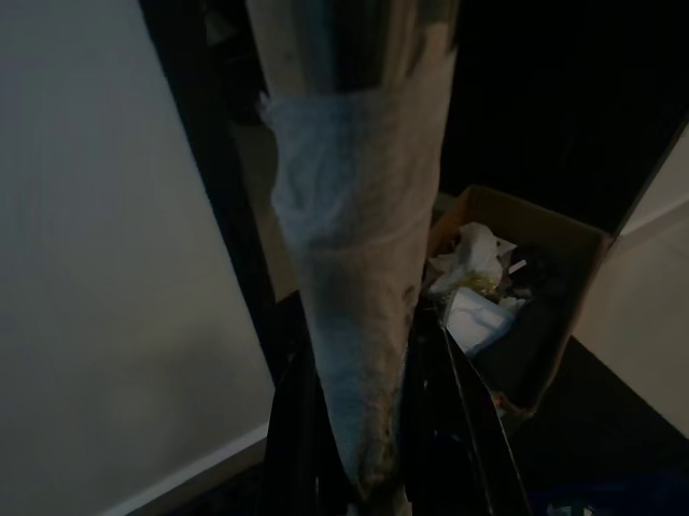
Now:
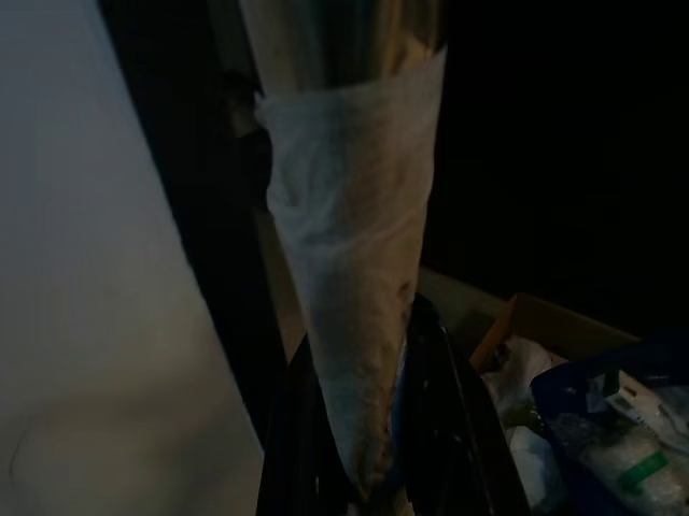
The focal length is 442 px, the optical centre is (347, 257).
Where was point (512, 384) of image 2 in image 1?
[462, 261]
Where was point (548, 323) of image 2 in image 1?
[498, 212]
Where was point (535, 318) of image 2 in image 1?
[487, 209]
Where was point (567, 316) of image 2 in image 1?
[514, 205]
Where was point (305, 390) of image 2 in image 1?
on the gripper
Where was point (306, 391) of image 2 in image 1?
on the gripper
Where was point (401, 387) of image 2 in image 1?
on the gripper
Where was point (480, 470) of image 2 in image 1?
on the gripper
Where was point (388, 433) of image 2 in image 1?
on the gripper
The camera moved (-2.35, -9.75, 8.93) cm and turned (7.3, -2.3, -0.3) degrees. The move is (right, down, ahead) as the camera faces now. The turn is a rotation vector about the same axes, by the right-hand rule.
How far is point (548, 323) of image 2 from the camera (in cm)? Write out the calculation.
Same point in image 1: (498, 212)
Lens distortion: small
Without the rotation = (498, 212) rotated by (-7.3, 2.3, 0.3) degrees = (517, 269)
Parallax in y = 269 − 323 = -54 px
Pixels from centre = 269 − 257 = 12 px
Depth = (focal length × move down − pixels from centre × move ahead) / parallax = (442 × (-9.75) − 12 × 8.93) / (-54) = (-4309.5 − 107.16) / (-54) = -4416.66 / (-54) = 81.8 cm
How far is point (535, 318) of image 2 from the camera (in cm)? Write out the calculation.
Same point in image 1: (487, 209)
Lens distortion: small
Without the rotation = (487, 209) rotated by (-7.3, 2.3, 0.3) degrees = (506, 266)
Parallax in y = 266 − 318 = -52 px
Pixels from centre = 266 − 257 = 9 px
Depth = (focal length × move down − pixels from centre × move ahead) / parallax = (442 × (-9.75) − 9 × 8.93) / (-52) = (-4309.5 − 80.37) / (-52) = -4389.87 / (-52) = 84.4 cm
